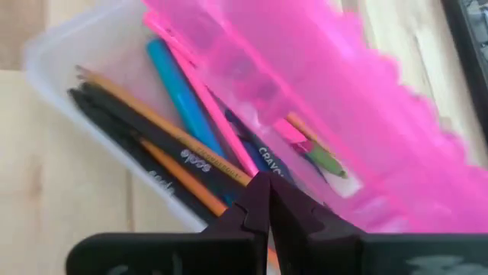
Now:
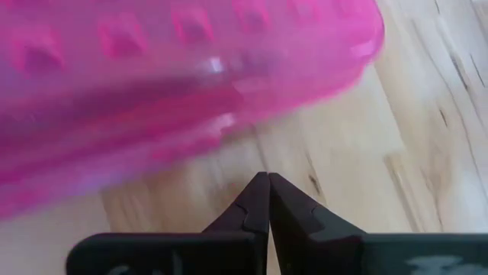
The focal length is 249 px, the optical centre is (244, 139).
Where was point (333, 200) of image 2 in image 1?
hidden
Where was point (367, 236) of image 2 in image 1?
on the gripper
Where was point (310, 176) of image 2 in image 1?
hidden
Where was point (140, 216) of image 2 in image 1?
hidden
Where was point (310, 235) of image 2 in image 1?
on the gripper
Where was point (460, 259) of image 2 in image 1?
on the gripper
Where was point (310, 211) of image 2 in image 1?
on the gripper
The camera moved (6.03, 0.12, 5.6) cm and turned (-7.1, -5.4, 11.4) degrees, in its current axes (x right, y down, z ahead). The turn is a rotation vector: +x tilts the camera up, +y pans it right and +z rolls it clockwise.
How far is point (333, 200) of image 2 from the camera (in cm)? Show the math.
Match in image 1: hidden, so can't triangulate
Depth ≈ 14.0 cm
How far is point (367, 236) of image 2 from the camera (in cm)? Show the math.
Match in image 1: it moves with the camera, so can't triangulate
Depth ≈ 3.6 cm
